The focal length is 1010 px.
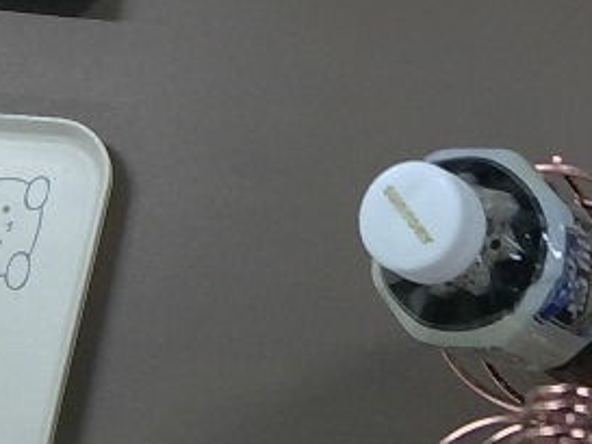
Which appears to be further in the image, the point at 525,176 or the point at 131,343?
the point at 131,343

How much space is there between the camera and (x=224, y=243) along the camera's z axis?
1.703ft

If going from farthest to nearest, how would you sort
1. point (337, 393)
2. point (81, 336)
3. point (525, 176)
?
point (81, 336) → point (337, 393) → point (525, 176)

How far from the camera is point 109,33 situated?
0.568 m

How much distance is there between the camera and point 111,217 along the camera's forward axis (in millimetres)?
535

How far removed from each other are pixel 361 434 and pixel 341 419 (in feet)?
0.039

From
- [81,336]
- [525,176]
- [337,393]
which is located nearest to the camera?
[525,176]

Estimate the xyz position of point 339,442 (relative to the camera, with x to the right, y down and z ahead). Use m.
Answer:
(0.021, 0.103, 0.479)

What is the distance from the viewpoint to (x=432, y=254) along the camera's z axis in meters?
0.306

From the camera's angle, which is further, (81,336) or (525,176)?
(81,336)

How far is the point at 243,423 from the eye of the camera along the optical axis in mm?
491

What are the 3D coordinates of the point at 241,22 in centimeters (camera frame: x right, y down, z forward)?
(-2.9, -10.9, 55.5)

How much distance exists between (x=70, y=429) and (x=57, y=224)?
0.103m

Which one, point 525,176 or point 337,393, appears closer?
point 525,176

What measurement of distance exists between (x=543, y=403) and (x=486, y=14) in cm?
23.5

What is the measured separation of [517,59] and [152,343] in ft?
0.767

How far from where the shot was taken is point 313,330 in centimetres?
49.7

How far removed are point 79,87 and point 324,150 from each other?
0.459ft

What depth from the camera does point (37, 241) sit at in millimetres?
536

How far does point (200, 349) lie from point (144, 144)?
11.5 centimetres

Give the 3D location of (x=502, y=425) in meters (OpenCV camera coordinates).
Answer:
(0.095, 0.095, 0.466)

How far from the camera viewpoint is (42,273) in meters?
0.531

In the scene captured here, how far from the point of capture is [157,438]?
497mm
